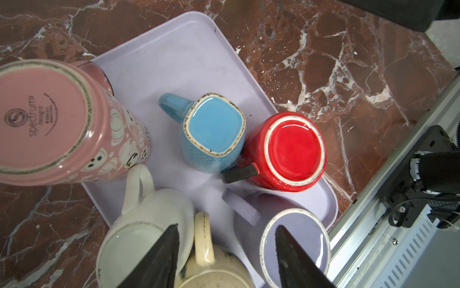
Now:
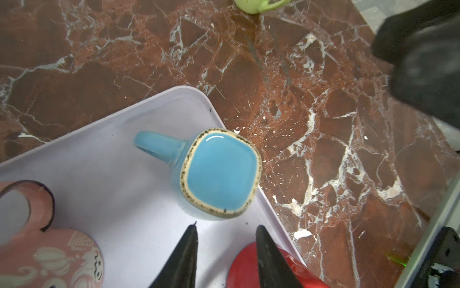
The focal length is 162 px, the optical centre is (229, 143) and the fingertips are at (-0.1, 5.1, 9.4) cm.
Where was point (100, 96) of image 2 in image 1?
[131, 25]
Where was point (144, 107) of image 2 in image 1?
[164, 30]
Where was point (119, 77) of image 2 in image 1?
[143, 11]
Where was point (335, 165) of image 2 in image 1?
[326, 75]
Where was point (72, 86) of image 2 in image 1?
[111, 19]
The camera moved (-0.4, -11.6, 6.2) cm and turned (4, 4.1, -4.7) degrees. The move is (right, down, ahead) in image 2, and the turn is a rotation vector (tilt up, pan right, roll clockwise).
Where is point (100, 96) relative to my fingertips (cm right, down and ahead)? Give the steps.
In image 1: (131, 25)
Lens distortion: small, but non-square pixels can throw off triangulation
Depth by eye ≈ 19.2 cm
Right of the camera ≈ -15.4 cm
Down from the camera ≈ -5.2 cm
From the fingertips = (right, down, depth) - fingertips = (-15.4, -5.2, 19.2) - (-0.1, 5.1, 9.4) = (-15.3, -10.3, 9.8) cm
Would the fingertips close on that exact spot? no
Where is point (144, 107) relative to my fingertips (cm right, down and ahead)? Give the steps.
In image 1: (164, 30)
Lens distortion: small, but non-square pixels can throw off triangulation
Depth by eye ≈ 19.4 cm
Right of the camera ≈ -10.2 cm
Down from the camera ≈ -4.0 cm
From the fingertips = (right, down, depth) - fingertips = (-10.2, -4.0, 19.4) - (-0.1, 5.1, 9.4) = (-10.1, -9.1, 10.0) cm
Would the fingertips close on that exact spot? no
